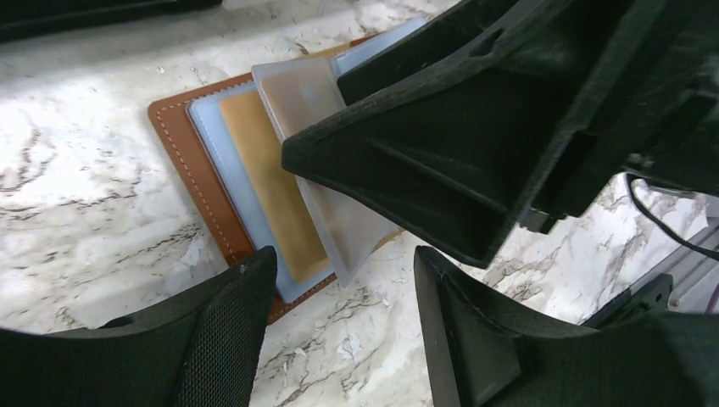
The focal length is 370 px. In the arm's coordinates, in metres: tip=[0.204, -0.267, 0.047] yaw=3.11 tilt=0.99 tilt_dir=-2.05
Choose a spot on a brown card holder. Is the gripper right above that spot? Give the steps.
Brown card holder: pixel (170, 120)
Spot straight below the gripper: (327, 249)
Gap right in the picture ≈ -0.060 m
Gap up in the picture ≈ 0.053 m
Picture right, in the arm's axes = (cos(yaw), sin(yaw)) = (cos(3.11), sin(3.11)) = (-1.000, 0.032)
Picture up, in the arm's axes = (-sin(yaw), cos(yaw)) = (-0.032, -1.000)
Move = gap right * picture right + gap up * picture up = -0.060 * (-1.000, 0.032) + 0.053 * (-0.032, -1.000) = (0.058, -0.055) m
Target = tip + move = (0.204, -0.267) + (0.058, -0.055) = (0.262, -0.322) m
Distance to move = sqrt(0.058^2 + (-0.055)^2) = 0.080 m
Lined up (within 0.02 m)? 0.080 >= 0.02, so no
